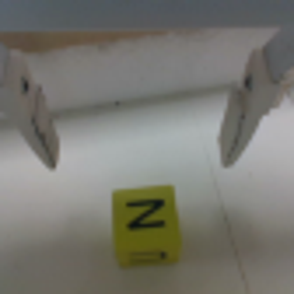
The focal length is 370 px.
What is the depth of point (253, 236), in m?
0.222
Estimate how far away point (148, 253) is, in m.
0.196
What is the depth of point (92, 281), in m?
0.212
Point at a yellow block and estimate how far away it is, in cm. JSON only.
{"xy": [145, 229], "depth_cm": 19.2}
